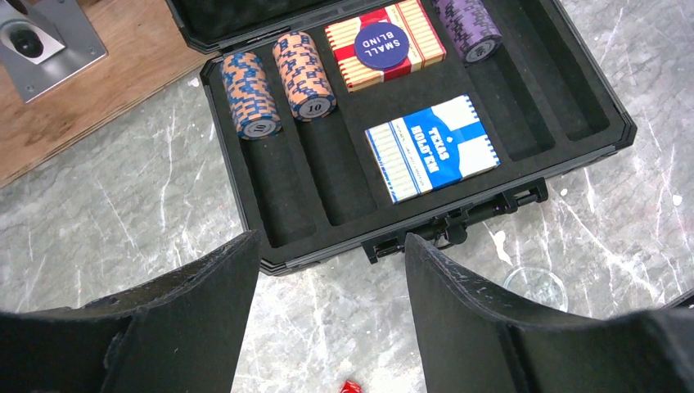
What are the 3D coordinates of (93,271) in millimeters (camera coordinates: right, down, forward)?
(-254, 73, 352)

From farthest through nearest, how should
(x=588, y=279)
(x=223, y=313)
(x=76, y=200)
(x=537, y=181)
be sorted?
(x=76, y=200)
(x=588, y=279)
(x=537, y=181)
(x=223, y=313)

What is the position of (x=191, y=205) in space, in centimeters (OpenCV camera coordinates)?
(-15.8, 0.6, 35.9)

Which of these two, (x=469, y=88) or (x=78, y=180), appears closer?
(x=469, y=88)

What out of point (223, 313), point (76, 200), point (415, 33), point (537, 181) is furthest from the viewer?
point (76, 200)

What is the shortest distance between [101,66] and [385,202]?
34.1cm

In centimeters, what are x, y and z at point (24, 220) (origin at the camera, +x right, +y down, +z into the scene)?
(-33.4, 2.3, 36.4)

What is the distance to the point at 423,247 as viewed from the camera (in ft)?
0.402

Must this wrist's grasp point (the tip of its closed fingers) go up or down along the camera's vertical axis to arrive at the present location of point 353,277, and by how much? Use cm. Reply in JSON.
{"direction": "down", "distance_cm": 5.8}

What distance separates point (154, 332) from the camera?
0.220ft

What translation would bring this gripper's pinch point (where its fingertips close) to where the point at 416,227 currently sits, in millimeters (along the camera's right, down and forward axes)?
(64, 6, 142)

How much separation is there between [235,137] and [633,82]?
0.402 metres

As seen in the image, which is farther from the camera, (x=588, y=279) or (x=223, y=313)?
(x=588, y=279)

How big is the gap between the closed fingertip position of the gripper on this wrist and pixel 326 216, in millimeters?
137

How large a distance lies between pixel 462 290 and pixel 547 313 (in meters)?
0.019

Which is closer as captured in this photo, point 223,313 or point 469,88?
point 223,313

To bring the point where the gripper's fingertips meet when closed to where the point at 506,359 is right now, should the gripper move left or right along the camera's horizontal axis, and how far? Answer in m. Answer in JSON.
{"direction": "right", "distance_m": 0.032}

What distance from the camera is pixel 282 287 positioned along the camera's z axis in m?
0.341

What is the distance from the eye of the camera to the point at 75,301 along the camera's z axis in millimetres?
348

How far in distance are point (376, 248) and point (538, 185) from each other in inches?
5.53

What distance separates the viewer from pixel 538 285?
0.329m

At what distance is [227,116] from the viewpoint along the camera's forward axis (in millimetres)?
313

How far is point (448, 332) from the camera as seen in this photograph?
0.289ft

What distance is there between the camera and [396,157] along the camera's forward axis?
0.283m

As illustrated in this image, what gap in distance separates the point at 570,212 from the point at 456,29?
0.205 metres

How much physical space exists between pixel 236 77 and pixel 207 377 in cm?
26.5

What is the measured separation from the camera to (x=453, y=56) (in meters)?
0.310
